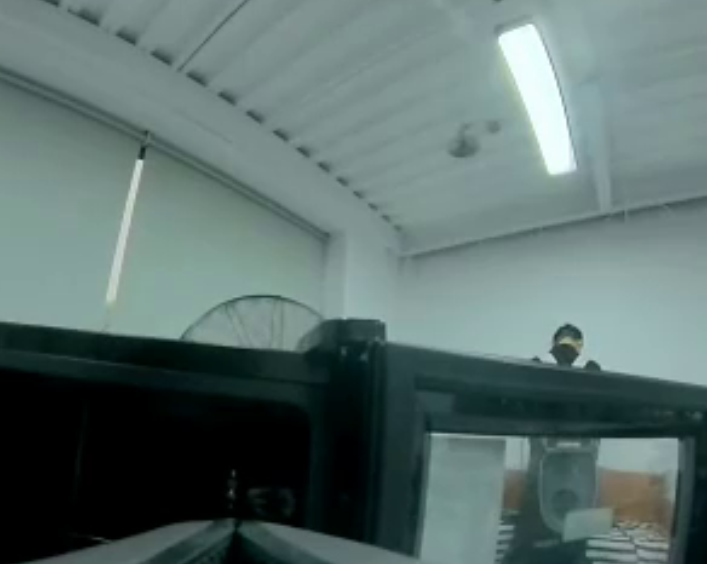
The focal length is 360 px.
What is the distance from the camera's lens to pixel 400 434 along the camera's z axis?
0.165 meters

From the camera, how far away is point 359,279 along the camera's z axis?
10.378 ft

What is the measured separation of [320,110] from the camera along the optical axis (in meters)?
2.351

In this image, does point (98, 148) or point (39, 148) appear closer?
point (39, 148)

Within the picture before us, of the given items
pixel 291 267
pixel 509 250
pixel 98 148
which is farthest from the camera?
pixel 509 250

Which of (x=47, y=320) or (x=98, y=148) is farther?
(x=98, y=148)

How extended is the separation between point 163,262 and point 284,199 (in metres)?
1.148

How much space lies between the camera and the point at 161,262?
1891 mm

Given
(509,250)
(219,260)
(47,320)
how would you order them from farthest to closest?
(509,250)
(219,260)
(47,320)

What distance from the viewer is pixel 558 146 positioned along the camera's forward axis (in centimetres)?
210.6

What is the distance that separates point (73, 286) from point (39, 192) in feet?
1.711

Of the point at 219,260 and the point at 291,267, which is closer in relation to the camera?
the point at 219,260

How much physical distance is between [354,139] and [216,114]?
0.978 metres

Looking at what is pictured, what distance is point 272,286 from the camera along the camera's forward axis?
8.557 feet

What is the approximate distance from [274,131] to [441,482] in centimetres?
264.4

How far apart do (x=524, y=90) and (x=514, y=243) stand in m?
1.781

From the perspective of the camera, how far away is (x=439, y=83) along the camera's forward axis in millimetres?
2173

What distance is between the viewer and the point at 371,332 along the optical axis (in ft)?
0.658

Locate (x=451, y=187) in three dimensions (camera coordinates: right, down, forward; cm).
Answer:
(82.0, -77.9, 314.4)

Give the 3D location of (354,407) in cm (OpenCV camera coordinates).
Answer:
(0.3, 6.6, 18.9)

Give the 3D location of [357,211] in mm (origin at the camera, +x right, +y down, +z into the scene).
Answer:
(41, -613, 3287)

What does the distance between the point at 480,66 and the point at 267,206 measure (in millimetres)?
1670

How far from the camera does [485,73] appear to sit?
208.8cm
